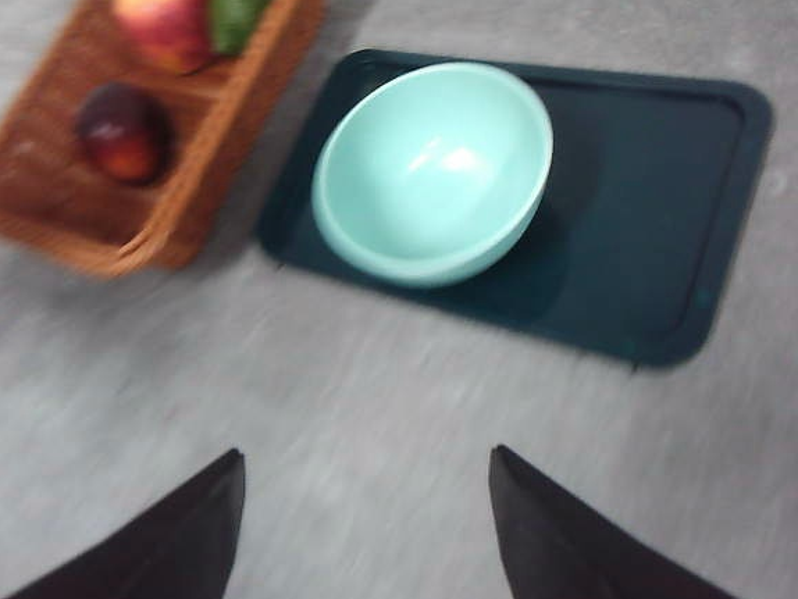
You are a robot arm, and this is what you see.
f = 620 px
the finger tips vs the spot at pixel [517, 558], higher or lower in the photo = Higher
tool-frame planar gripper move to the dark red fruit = Left: 6.2 in, up: 1.5 in
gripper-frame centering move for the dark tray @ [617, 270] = Right: 5.1 in, down: 0.8 in
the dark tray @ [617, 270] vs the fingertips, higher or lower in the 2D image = Higher
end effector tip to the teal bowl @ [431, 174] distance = 11.0 in
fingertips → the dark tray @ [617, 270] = 9.6 in
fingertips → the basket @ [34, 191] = 17.4 in
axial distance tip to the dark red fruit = 12.7 in
